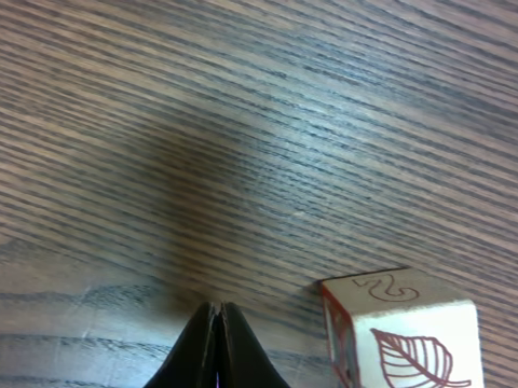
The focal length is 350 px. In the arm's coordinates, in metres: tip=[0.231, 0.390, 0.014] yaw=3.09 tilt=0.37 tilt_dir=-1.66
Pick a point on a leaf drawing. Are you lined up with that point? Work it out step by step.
Leaf drawing: pixel (414, 356)
Where the gripper would land: (214, 294)
Offset right in the picture ≈ 0.049 m
Offset up in the picture ≈ -0.003 m
Picture right, in the arm's axes = (cos(yaw), sin(yaw)) = (cos(3.09), sin(3.09)) = (-0.999, 0.052)
Picture up, in the arm's axes = (-sin(yaw), cos(yaw)) = (-0.052, -0.999)
Move = offset right × picture right + offset up × picture up = 0.049 × (-0.999, 0.052) + (-0.003) × (-0.052, -0.999) = (-0.049, 0.006) m
Goal = tip + move = (0.231, 0.390) + (-0.049, 0.006) = (0.182, 0.396) m
Distance to move = √((-0.049)² + 0.006²) = 0.049 m
Lined up (within 0.02 m)? 0.049 ≥ 0.02, so no
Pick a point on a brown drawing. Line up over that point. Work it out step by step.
Brown drawing: pixel (381, 281)
Where the gripper would land: (214, 294)
Offset right in the picture ≈ 0.051 m
Offset up in the picture ≈ 0.008 m
Picture right, in the arm's axes = (cos(yaw), sin(yaw)) = (cos(3.09), sin(3.09)) = (-0.999, 0.052)
Picture up, in the arm's axes = (-sin(yaw), cos(yaw)) = (-0.052, -0.999)
Move = offset right × picture right + offset up × picture up = 0.051 × (-0.999, 0.052) + 0.008 × (-0.052, -0.999) = (-0.051, -0.005) m
Goal = tip + move = (0.231, 0.390) + (-0.051, -0.005) = (0.180, 0.385) m
Distance to move = √((-0.051)² + (-0.005)²) = 0.051 m
Lined up before moving (within 0.02 m)? 0.051 ≥ 0.02, so no
